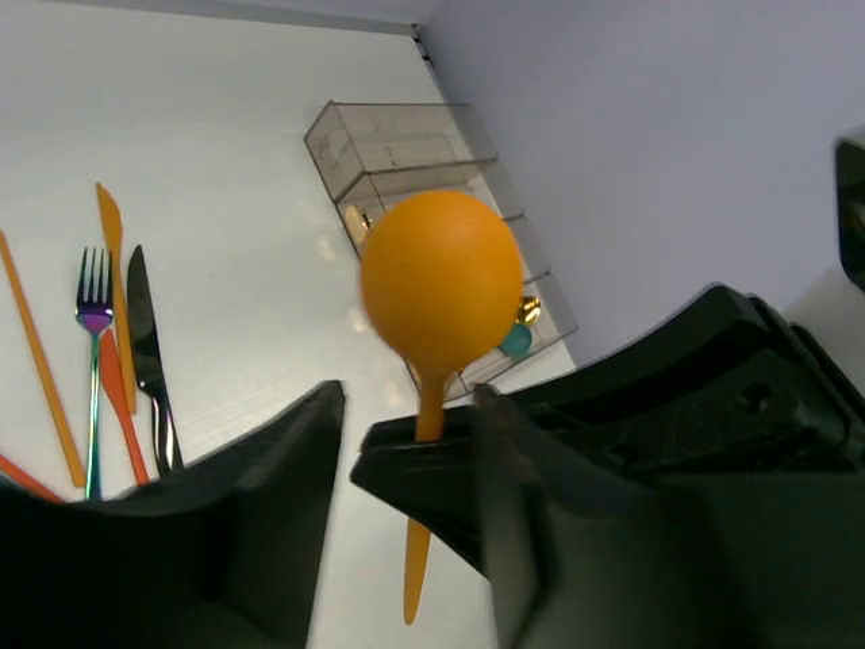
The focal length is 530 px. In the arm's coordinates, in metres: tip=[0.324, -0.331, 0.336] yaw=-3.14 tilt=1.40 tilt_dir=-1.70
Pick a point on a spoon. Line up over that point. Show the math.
Spoon: at (441, 285)
Going straight down, the gripper lands at: (407, 393)
Error right in the picture ≈ -0.016 m (measured in the arm's xy plane; from this camera angle, the point appears right of the landing spot)
Error up in the picture ≈ 0.012 m
Picture right, in the arm's axes = (cos(yaw), sin(yaw)) = (cos(-3.14), sin(-3.14)) = (-1.000, -0.002)
Picture up, in the arm's axes = (-sin(yaw), cos(yaw)) = (0.002, -1.000)
Move = error right · picture right + error up · picture up = -0.016 · (-1.000, -0.002) + 0.012 · (0.002, -1.000) = (0.016, -0.012) m
Goal = tip + move = (0.324, -0.331) + (0.016, -0.012) = (0.340, -0.343) m
Distance to move = √(0.016² + (-0.012)²) = 0.02000 m
Already lined up (within 0.02 m)? 0.02000 ≥ 0.02, so no
